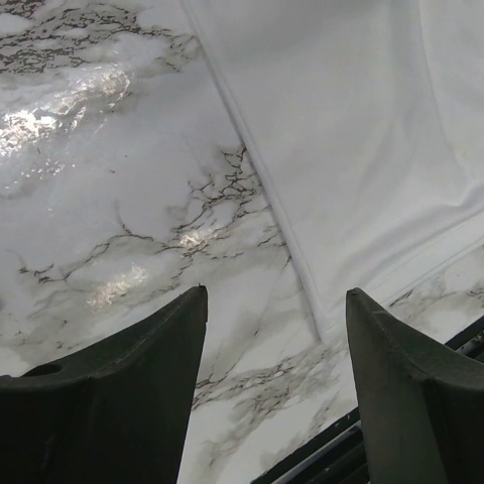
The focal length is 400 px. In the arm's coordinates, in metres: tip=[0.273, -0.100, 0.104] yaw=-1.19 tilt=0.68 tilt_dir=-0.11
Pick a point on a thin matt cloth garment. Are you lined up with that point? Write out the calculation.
Thin matt cloth garment: at (406, 125)
Spot straight below the gripper: (226, 238)
Error right in the picture: about 0.117 m
Error up in the picture: about 0.063 m
Picture right, in the arm's axes = (cos(yaw), sin(yaw)) = (cos(-1.19), sin(-1.19)) = (0.372, -0.928)
Picture up, in the arm's axes = (-sin(yaw), cos(yaw)) = (0.928, 0.372)
Move = error right * picture right + error up * picture up = 0.117 * (0.372, -0.928) + 0.063 * (0.928, 0.372) = (0.102, -0.085) m
Target = tip + move = (0.273, -0.100) + (0.102, -0.085) = (0.375, -0.185) m
Length of the move = sqrt(0.102^2 + (-0.085)^2) = 0.133 m
Lined up (within 0.02 m)? 0.133 >= 0.02, so no
